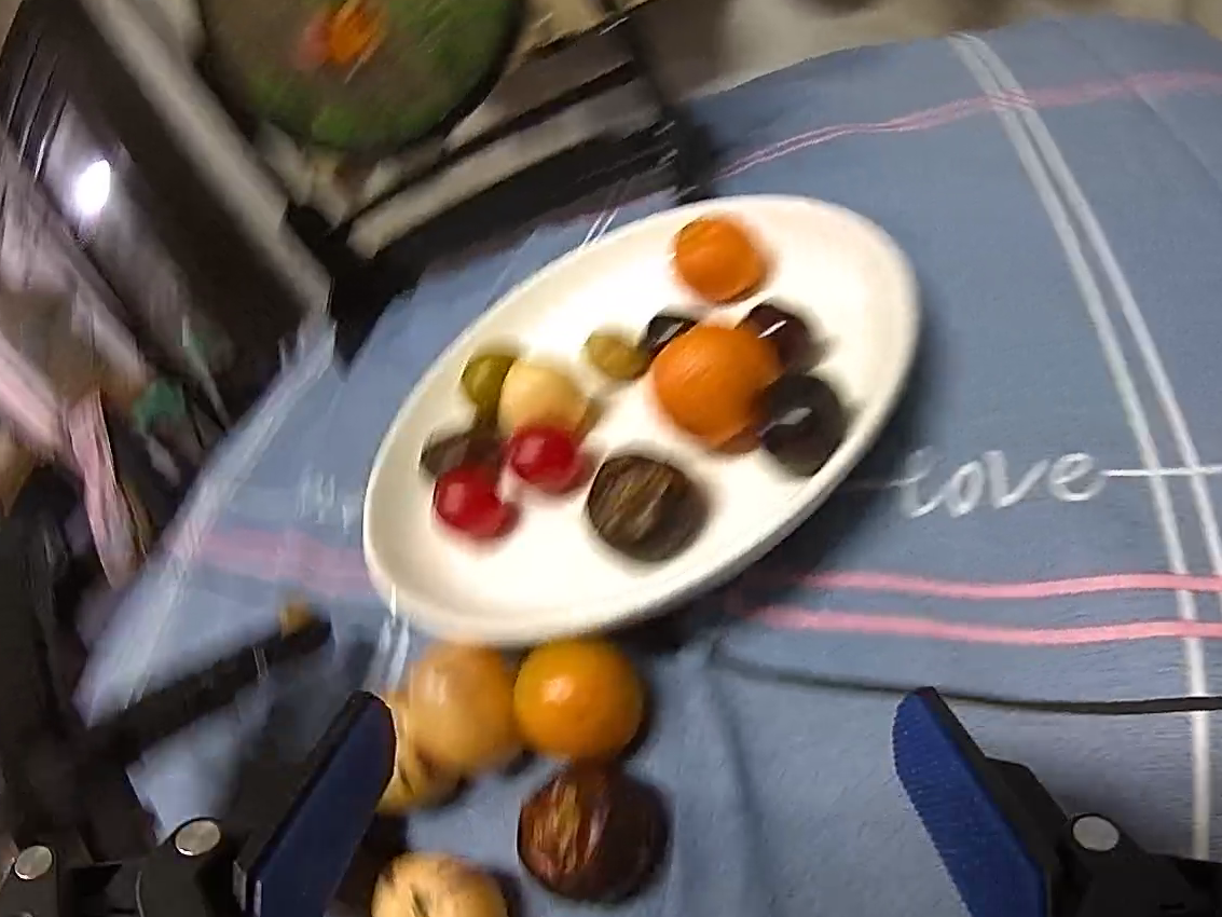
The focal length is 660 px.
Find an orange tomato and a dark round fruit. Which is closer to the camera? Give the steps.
Orange tomato: pixel (719, 261), depth ≈ 28.9 cm
Dark round fruit: pixel (804, 422), depth ≈ 20.1 cm
Depths: 20.1 < 28.9
Closer to the camera: dark round fruit
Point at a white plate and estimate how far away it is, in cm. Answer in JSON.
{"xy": [539, 583], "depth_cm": 24.7}
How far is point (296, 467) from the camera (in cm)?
43.9
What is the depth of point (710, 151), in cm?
43.5
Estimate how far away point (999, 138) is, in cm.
28.4
